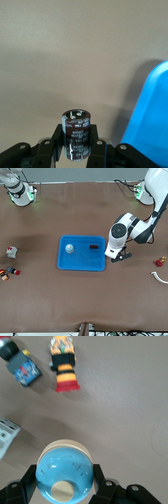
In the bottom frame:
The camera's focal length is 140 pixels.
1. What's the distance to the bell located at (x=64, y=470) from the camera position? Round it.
Around 12 centimeters.
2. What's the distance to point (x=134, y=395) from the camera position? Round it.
Around 24 centimeters.
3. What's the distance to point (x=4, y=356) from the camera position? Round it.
Around 18 centimeters.
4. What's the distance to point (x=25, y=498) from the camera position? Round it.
Around 11 centimeters.
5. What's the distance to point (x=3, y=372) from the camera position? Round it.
Around 21 centimeters.
